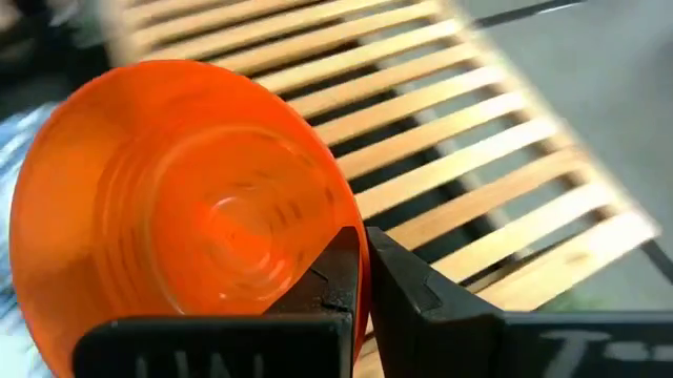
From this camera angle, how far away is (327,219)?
12.8 cm

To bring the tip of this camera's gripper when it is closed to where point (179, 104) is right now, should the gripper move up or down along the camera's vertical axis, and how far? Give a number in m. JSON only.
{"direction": "up", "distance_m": 0.049}

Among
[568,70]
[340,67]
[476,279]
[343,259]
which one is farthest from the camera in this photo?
[568,70]

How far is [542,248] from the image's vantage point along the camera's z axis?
0.191 metres

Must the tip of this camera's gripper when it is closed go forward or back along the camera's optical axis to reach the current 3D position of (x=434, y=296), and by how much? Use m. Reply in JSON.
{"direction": "back", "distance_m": 0.045}

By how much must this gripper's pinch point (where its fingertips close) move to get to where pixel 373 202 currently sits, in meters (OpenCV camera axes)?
(0.012, -0.011, 0.085)

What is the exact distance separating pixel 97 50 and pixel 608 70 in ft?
6.644

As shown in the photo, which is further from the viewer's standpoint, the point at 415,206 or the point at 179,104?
the point at 415,206

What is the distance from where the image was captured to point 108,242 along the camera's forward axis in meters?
0.132

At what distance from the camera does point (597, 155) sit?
1.384 metres

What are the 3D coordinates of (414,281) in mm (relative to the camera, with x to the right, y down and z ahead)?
(16, 19, 69)

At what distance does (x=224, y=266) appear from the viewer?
0.138 metres

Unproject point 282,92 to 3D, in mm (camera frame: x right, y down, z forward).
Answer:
(-34, -64, 228)

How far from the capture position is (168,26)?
0.247m

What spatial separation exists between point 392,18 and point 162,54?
0.170 meters

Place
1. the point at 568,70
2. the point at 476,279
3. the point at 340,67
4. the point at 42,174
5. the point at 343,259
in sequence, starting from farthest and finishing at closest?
1. the point at 568,70
2. the point at 340,67
3. the point at 476,279
4. the point at 42,174
5. the point at 343,259

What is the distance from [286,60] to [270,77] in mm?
19

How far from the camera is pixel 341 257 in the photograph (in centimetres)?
8.2

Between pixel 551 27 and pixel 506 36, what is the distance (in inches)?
10.67

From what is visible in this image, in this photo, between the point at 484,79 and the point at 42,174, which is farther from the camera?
the point at 484,79

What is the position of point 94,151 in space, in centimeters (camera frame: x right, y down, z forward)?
(-8.7, -1.4, 12.3)

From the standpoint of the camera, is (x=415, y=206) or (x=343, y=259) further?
(x=415, y=206)

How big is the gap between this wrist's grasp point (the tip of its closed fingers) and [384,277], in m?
0.032

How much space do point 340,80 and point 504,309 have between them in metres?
0.173

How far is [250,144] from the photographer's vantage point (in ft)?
0.433

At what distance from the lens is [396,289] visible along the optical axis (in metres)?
0.069

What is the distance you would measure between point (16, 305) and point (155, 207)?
0.951 ft
